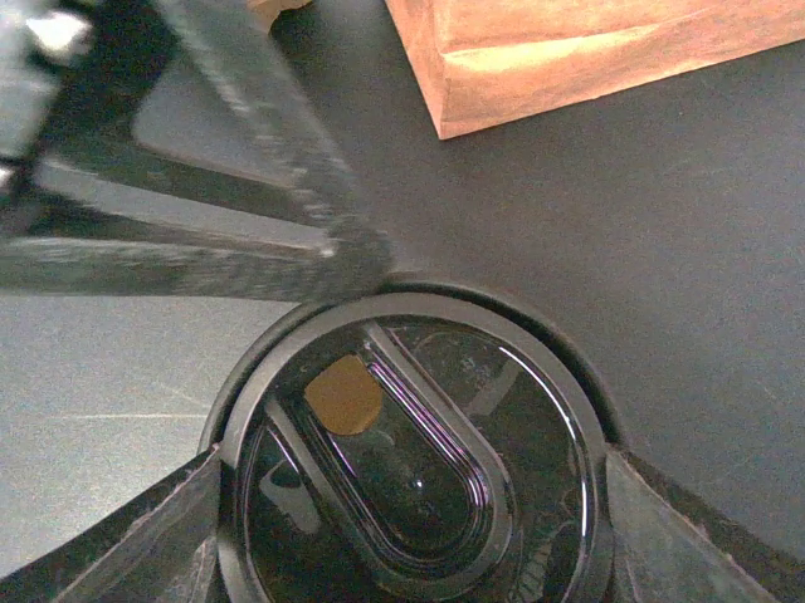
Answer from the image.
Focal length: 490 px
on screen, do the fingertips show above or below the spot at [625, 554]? above
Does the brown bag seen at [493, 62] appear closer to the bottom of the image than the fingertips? no
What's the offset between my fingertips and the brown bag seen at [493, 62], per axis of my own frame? right: 3.4 cm, up: 7.3 cm, forward: 15.7 cm
